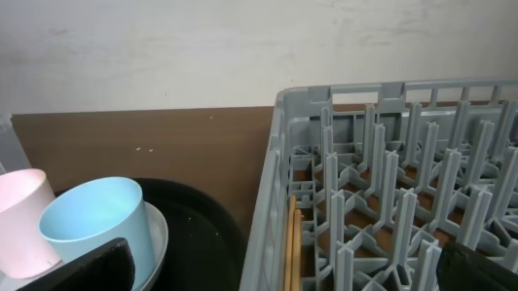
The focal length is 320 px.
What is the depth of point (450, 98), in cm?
59.1
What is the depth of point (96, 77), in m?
0.651
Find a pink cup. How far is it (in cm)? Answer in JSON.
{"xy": [9, 241], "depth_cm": 27.0}
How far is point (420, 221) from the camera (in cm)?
32.3
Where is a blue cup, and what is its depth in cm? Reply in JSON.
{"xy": [95, 214], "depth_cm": 28.7}
